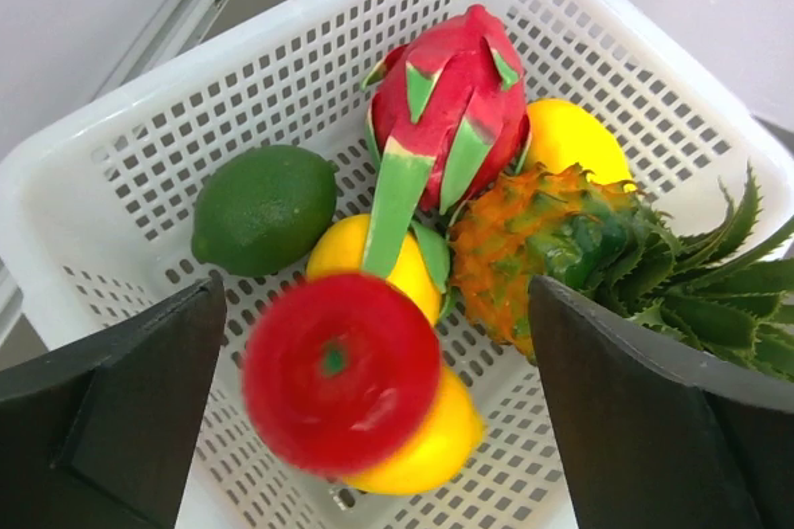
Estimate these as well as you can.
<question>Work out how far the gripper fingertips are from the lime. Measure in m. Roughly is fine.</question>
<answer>~0.14m</answer>
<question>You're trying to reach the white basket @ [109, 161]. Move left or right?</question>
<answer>left</answer>
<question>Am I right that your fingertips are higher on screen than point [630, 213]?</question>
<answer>no</answer>
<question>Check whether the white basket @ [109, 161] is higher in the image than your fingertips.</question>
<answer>yes</answer>
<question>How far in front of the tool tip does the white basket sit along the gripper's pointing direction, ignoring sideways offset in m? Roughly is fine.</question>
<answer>~0.10m</answer>
